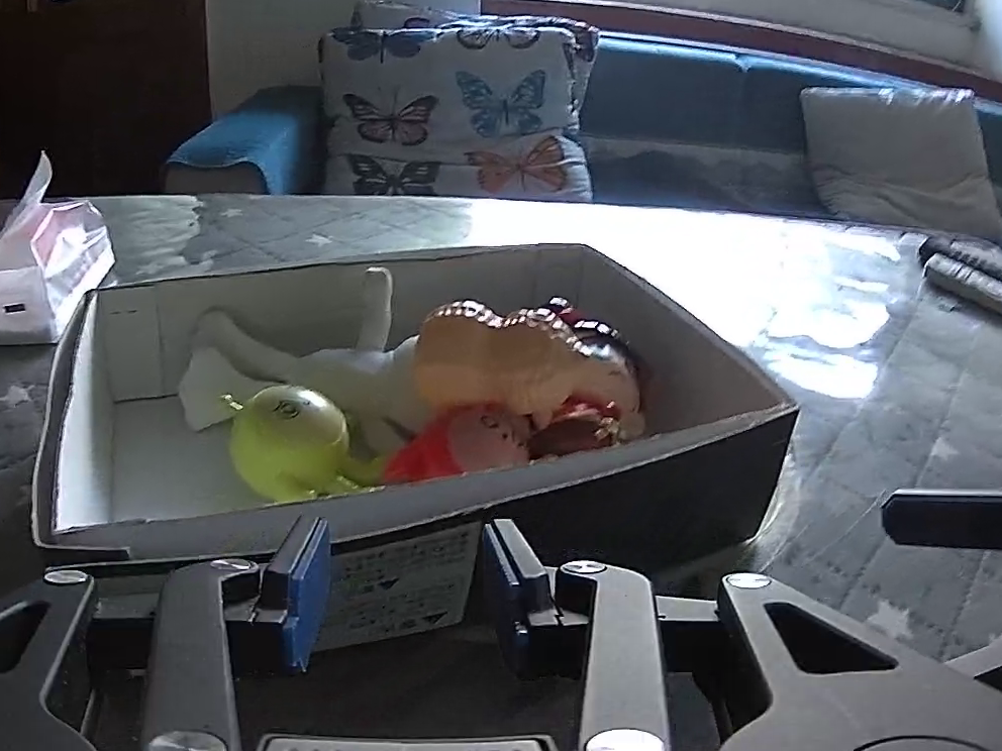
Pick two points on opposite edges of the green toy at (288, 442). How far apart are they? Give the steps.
Actual size ≈ 5.1 cm
Edges: (229, 454), (350, 431)
Apparent size = √((350 − 229)² + (454 − 431)²) = 123 px
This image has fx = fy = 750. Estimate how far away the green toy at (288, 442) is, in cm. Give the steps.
Depth = focal length × actual size ÷ apparent size = 750 × 5.1 ÷ 123 = 31.1 cm
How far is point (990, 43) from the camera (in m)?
2.101
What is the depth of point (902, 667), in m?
0.064
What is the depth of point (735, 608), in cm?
8.6
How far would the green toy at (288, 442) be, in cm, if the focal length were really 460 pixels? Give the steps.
Depth = focal length × actual size ÷ apparent size = 460 × 5.1 ÷ 123 = 19.1 cm
